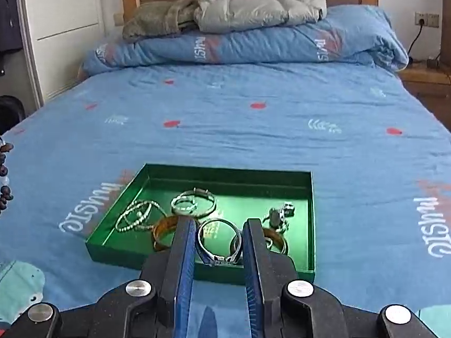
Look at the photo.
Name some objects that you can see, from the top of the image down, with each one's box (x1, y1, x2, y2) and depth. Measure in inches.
1. green tray: [86, 164, 315, 285]; 21.0 in
2. brown bangle: [151, 215, 179, 252]; 18.4 in

